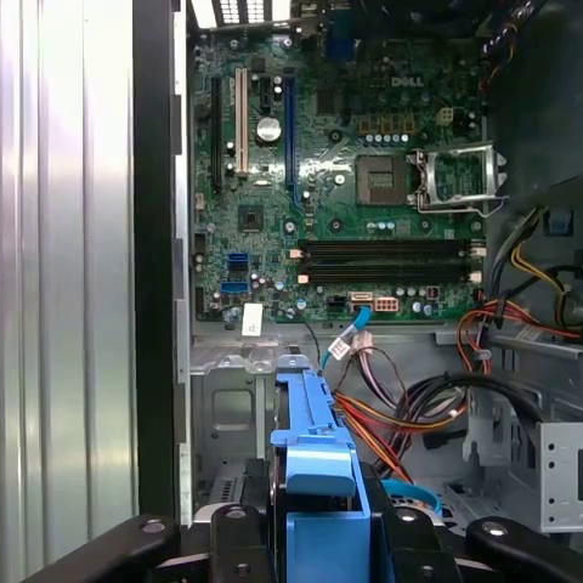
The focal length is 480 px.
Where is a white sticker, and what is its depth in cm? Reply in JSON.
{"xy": [252, 310], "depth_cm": 34.7}
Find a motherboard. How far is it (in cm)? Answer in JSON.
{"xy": [315, 132], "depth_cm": 40.2}
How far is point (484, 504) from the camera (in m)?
0.391
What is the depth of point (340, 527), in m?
0.115
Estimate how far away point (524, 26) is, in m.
0.347
